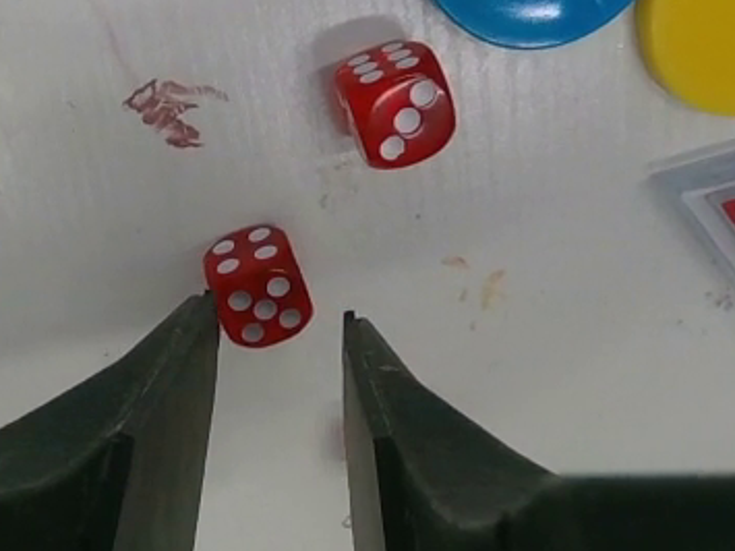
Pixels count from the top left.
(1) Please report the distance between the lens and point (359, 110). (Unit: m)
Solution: around 0.138 m
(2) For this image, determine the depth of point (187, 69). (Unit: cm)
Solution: around 14.3 cm
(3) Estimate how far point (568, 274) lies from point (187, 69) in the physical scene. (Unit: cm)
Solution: around 9.6 cm
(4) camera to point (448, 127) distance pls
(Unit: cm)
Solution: around 14.3 cm
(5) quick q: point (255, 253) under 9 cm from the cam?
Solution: nope
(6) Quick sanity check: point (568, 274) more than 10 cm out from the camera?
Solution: yep
